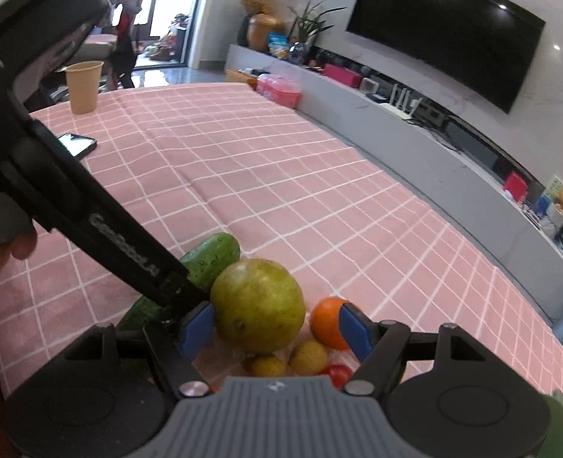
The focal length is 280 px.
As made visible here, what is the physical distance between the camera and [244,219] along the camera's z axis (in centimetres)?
28.5

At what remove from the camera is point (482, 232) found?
1257 mm

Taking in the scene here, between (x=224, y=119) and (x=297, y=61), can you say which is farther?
(x=297, y=61)

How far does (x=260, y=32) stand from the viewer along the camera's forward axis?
74.24 inches

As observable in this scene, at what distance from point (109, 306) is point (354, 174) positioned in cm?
38.3

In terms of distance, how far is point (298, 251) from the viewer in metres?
0.272

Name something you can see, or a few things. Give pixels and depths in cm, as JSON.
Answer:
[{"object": "cucumber", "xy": [210, 257], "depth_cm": 18.8}, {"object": "round fruit", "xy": [257, 304], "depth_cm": 14.8}, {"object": "phone", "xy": [77, 144], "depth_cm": 29.0}, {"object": "grey bench", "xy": [394, 121], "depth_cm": 144.3}, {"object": "paper cup", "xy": [82, 86], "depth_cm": 34.2}, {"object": "tomato", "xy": [338, 374], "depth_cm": 16.6}]

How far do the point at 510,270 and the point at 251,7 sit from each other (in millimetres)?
2727

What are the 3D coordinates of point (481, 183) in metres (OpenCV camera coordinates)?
(1.043, -0.246, 1.191)

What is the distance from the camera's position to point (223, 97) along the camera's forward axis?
55.7cm

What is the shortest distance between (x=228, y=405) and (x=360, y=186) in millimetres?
399

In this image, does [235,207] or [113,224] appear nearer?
[113,224]

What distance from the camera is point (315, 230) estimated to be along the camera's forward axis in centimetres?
30.4

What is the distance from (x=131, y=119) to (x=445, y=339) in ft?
1.577

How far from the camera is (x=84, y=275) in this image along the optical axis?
0.185 metres

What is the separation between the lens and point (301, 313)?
0.160m

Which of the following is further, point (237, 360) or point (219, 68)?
point (219, 68)

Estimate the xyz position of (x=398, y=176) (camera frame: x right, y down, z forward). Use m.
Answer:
(0.687, -0.315, 1.540)
